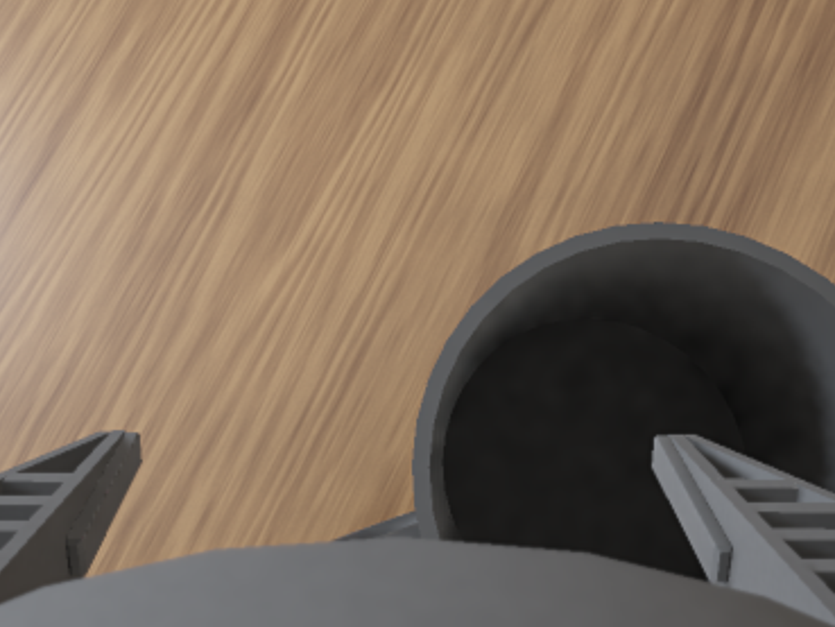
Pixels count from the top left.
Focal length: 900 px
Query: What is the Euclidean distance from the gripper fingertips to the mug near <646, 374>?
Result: Approximately 6.2 in.
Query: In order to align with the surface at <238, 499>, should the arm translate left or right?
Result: That's left.
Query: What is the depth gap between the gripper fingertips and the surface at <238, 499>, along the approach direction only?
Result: It's 4.9 in.
